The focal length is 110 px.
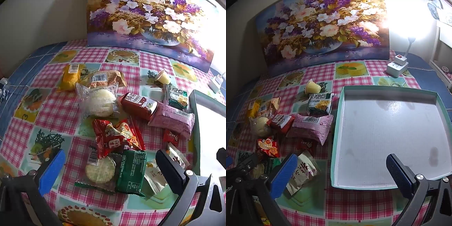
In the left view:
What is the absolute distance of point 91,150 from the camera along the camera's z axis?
0.615 ft

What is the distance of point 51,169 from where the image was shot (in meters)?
0.07

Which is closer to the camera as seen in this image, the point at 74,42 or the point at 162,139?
the point at 162,139

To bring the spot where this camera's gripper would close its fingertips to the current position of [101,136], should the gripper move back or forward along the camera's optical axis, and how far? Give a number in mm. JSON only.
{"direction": "forward", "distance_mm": 39}

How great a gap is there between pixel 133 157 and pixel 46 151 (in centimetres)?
17.4

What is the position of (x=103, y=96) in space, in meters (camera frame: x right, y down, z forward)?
(-0.017, -0.031, 0.201)

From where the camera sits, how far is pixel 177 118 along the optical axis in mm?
179

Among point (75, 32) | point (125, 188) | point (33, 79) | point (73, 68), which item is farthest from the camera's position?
point (75, 32)

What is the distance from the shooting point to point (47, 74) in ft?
1.03

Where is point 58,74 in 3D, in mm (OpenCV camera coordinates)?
(-178, -131, 306)

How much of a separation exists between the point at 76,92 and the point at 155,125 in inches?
6.82

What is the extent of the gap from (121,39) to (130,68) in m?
0.17

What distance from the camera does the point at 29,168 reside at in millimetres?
157

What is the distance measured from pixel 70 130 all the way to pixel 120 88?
157mm

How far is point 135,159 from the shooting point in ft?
0.49

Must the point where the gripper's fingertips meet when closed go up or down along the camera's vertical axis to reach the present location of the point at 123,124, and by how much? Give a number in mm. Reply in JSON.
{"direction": "up", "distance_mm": 23}

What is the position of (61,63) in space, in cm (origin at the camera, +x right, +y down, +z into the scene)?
(-19.3, -19.2, 34.0)

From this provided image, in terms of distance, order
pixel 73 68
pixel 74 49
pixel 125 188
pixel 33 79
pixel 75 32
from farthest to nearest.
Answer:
pixel 75 32
pixel 74 49
pixel 33 79
pixel 73 68
pixel 125 188

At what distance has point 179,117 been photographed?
0.18 m

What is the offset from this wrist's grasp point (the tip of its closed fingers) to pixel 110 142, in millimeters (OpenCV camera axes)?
(1, 2, 29)

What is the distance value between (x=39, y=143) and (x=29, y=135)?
1.77 inches

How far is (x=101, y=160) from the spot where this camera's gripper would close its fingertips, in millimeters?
49

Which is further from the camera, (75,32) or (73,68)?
(75,32)

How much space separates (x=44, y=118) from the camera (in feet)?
0.73

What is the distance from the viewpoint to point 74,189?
14.5 cm

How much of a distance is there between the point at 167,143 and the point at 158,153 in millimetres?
119

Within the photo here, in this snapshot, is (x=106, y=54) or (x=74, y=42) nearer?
(x=106, y=54)
